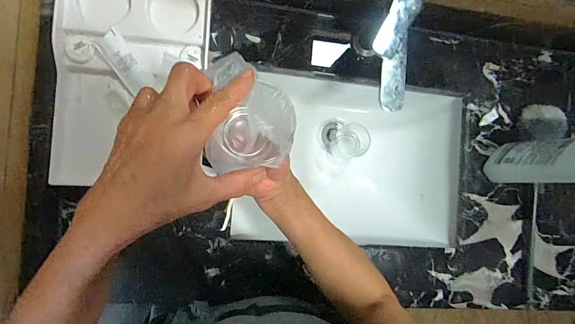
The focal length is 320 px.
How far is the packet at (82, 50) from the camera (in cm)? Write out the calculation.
Opposite edges: (65, 52), (95, 52)
Real span ≈ 4.7 cm
Span in pixels = 95 − 65 = 30 px
Distance from the camera = focal length × real span ÷ span in pixels = 320 × 4.7 ÷ 30 = 50.1 cm
